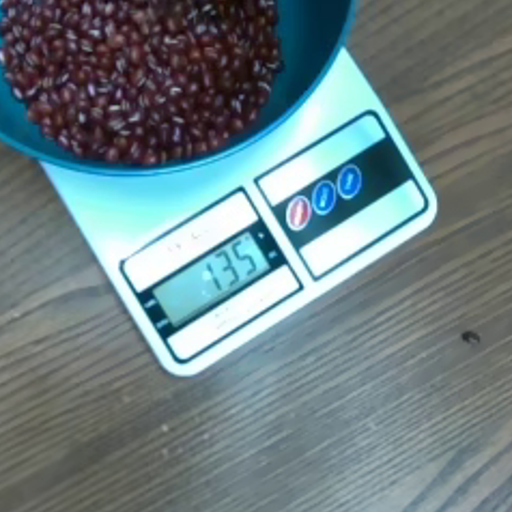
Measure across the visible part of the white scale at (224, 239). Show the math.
Actual size ≈ 15.0 cm
Edges: (110, 276), (386, 113)
Apparent size = √((386 - 110)² + (276 - 113)²) = 321 px
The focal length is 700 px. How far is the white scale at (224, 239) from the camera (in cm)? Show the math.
Distance from the camera = focal length × actual size / apparent size = 700 × 15.0 / 321 = 32.7 cm
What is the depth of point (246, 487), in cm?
32.5
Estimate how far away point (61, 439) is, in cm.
32.4
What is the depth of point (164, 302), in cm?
31.8
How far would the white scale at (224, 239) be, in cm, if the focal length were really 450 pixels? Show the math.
Distance from the camera = focal length × actual size / apparent size = 450 × 15.0 / 321 = 21.0 cm
